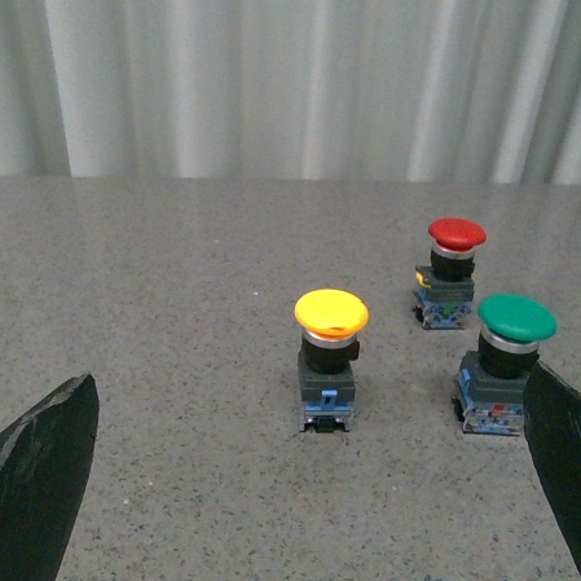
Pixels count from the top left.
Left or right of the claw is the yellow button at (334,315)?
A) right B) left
A
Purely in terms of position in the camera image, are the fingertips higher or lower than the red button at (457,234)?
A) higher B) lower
B
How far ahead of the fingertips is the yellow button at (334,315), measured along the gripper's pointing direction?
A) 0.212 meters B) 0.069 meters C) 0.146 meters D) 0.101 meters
C
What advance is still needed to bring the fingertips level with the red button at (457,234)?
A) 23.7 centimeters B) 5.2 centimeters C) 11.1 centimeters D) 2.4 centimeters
A
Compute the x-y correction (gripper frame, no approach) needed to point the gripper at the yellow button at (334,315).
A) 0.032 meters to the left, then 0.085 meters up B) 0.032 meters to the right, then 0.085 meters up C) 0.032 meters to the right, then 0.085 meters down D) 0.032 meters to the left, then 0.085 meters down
C
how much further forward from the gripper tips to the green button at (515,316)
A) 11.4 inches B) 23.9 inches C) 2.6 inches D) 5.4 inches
D
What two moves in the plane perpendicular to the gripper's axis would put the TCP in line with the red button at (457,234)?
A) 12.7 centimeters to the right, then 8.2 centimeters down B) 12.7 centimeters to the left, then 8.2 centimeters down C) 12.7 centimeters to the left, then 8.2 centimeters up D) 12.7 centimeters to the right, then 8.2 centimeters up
A
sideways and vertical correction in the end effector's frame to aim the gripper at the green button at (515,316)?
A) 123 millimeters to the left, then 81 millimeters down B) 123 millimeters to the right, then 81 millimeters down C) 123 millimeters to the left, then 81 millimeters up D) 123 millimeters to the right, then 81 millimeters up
B
